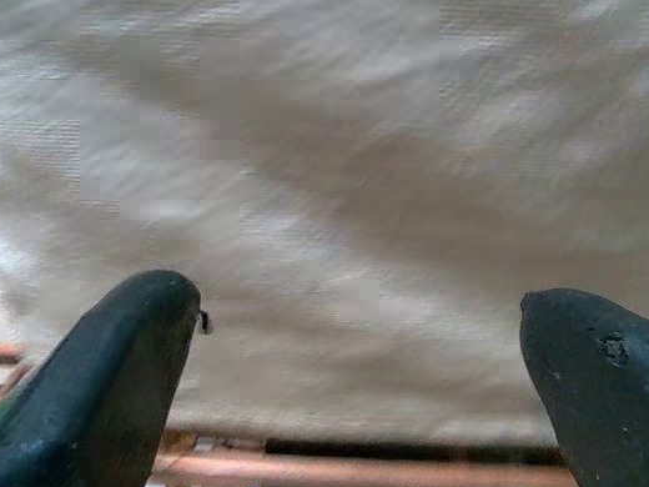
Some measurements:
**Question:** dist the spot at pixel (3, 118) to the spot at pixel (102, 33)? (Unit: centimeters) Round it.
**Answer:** 6 cm

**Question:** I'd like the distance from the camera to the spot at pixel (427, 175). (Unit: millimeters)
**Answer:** 180 mm

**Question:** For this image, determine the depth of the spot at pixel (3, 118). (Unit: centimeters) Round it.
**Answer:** 18 cm

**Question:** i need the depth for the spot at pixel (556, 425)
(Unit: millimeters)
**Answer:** 88 mm

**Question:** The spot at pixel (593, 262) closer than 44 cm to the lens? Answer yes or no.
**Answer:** Yes

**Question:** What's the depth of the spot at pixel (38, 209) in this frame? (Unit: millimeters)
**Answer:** 204 mm

